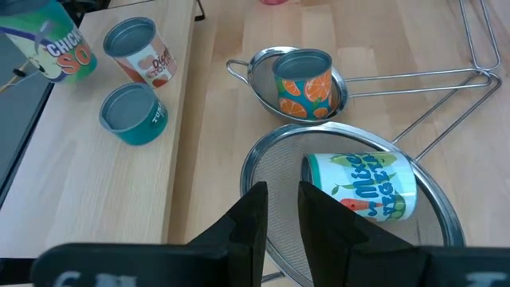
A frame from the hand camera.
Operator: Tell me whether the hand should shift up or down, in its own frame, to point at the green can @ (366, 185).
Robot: It's down.
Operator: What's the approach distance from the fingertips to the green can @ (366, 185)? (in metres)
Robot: Still 0.093 m.
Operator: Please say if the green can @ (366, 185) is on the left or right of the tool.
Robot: Right, that's it.
